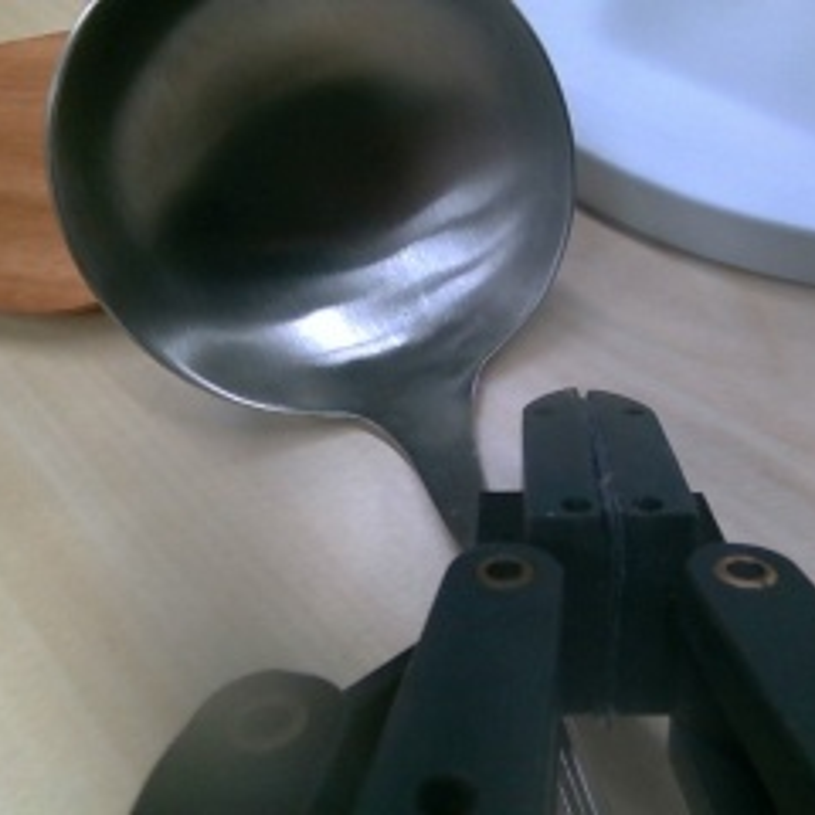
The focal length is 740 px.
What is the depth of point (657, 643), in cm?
7.6
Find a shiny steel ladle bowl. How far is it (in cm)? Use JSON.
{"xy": [310, 147], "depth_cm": 10.0}
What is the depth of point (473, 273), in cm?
10.4
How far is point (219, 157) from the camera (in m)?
0.098
